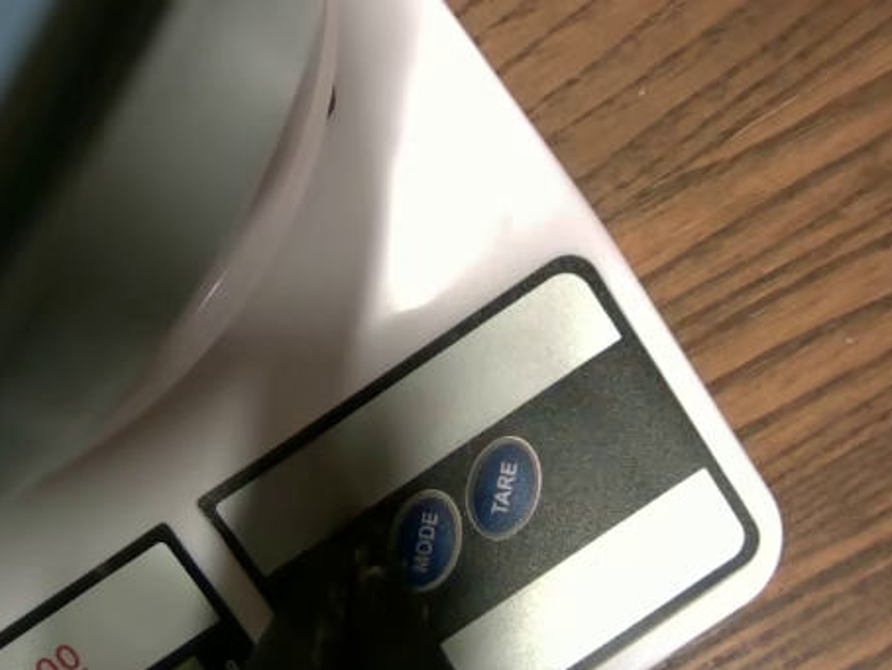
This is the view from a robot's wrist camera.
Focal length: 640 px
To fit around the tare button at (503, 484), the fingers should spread 1.1 cm.
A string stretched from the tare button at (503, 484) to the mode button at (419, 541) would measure 1.5 cm.
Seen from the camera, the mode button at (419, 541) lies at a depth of 9.7 cm.
